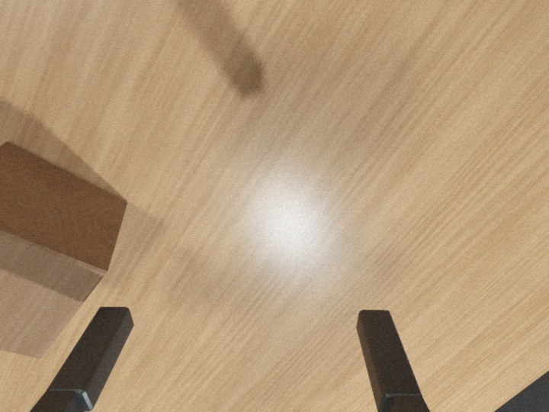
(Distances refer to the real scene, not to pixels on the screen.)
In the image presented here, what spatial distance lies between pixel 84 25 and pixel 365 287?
0.182m

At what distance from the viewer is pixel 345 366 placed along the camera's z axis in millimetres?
235

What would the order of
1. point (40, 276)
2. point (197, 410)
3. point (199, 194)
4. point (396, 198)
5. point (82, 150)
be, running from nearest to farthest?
point (40, 276)
point (82, 150)
point (199, 194)
point (396, 198)
point (197, 410)

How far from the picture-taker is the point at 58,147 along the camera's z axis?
11.6cm

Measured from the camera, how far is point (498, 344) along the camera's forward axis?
0.275 metres

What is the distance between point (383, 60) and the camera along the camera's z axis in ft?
0.419

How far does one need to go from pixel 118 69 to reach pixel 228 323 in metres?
0.137

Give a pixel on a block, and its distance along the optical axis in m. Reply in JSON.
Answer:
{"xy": [49, 248], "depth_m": 0.089}

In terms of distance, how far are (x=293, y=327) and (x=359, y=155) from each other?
0.114 metres

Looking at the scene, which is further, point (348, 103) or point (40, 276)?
point (348, 103)

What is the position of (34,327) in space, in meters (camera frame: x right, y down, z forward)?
(-0.074, 0.038, 0.100)

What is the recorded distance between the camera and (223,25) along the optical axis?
0.109 m

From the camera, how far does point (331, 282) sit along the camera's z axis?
186 mm

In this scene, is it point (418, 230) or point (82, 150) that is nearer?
point (82, 150)

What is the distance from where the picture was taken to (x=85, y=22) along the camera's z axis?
0.100m

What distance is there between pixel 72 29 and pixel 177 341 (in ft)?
0.503

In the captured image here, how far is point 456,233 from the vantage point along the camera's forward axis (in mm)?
190

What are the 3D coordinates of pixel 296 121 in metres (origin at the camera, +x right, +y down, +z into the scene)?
(0.009, -0.034, 0.132)
